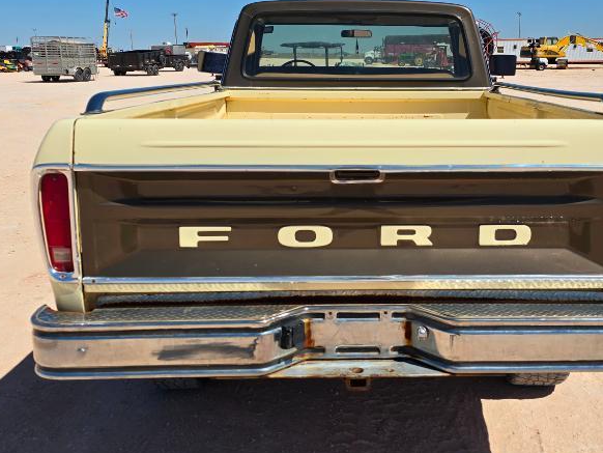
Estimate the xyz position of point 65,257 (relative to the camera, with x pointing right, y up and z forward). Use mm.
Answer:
(-826, -107, 2531)

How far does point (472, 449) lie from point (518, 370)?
0.84 metres

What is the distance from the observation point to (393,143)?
2.36 metres

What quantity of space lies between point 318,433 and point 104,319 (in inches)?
49.0

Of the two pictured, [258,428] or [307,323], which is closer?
[307,323]

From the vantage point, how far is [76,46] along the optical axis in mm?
38913

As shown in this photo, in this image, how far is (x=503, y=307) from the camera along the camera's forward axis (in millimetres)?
2407

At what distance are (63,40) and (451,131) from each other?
3917 centimetres

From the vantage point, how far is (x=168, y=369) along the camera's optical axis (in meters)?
2.45

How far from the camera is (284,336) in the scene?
7.95 ft

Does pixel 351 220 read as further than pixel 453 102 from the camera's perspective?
No

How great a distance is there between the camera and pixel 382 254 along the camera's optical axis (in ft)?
8.20

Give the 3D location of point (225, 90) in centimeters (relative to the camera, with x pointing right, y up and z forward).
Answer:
(-51, 92, 466)

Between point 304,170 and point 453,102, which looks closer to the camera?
point 304,170

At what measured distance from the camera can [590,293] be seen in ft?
7.97

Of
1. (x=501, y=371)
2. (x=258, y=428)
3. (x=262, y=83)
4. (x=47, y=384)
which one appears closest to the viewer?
(x=501, y=371)

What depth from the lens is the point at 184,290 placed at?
2542mm

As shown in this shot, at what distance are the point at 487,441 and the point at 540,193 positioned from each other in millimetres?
1306

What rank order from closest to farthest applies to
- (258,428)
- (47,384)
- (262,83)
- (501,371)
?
(501,371)
(258,428)
(47,384)
(262,83)

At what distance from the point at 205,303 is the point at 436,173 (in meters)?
0.98

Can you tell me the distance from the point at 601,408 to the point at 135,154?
254 centimetres

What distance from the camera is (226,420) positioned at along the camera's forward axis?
11.1 ft

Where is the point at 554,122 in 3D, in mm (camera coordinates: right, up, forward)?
(914, 374, 2333)
